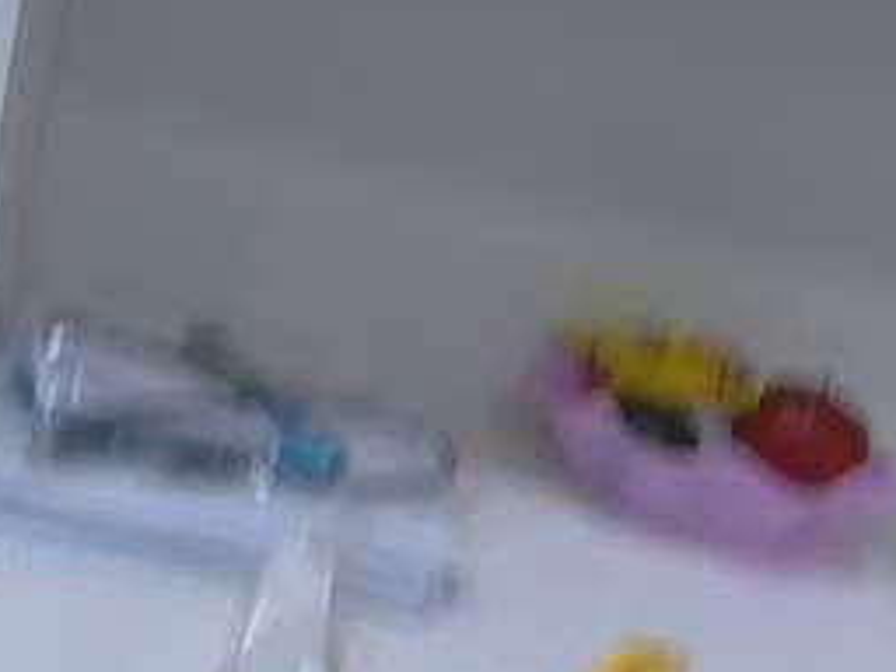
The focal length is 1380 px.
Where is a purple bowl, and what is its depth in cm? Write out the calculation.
Location: (719, 498)
Opposite edges: (544, 416), (873, 527)
Span in the image = √((873 − 544)² + (527 − 416)²) = 347 px
Physical span ≈ 18.8 cm
Depth = focal length × physical span ÷ span in the image = 1380 × 18.8 ÷ 347 = 74.8 cm
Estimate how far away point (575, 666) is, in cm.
55.3
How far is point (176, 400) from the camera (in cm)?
62.9
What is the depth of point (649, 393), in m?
0.765
